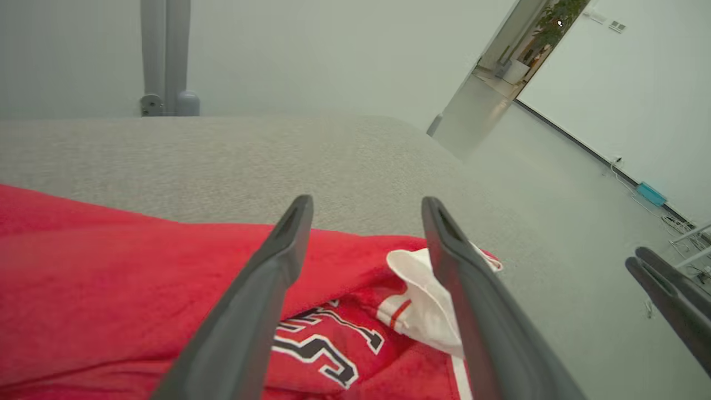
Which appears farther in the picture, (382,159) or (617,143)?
(617,143)

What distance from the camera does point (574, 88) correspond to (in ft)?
9.77

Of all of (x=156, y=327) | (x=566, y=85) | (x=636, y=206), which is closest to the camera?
(x=156, y=327)

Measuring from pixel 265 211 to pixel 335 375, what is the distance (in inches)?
5.61

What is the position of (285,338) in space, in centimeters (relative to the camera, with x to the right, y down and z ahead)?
(-3.9, 8.1, 15.0)

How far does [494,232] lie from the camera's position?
399 millimetres

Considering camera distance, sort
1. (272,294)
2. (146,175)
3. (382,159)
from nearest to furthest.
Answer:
(272,294) < (146,175) < (382,159)

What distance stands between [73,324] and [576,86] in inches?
159.79

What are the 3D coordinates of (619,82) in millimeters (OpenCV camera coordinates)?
(2732, -1134, 2678)

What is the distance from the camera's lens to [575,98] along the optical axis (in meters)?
2.99

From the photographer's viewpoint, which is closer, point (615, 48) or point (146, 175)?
point (146, 175)

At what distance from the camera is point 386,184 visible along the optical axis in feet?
1.18

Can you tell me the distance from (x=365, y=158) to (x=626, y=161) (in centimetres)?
371.8

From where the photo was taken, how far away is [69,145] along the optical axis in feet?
0.70

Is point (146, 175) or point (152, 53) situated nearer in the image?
point (146, 175)

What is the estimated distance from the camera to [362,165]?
372 mm

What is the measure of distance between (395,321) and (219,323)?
5.57 inches

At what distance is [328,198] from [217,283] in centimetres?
15.1

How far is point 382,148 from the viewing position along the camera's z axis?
1.440 feet

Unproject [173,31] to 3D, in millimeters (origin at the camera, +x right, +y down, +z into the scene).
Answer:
(-323, -285, 467)

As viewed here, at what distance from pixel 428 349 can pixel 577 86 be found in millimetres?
3918

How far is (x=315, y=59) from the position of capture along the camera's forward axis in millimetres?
669

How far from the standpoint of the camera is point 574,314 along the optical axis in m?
0.36
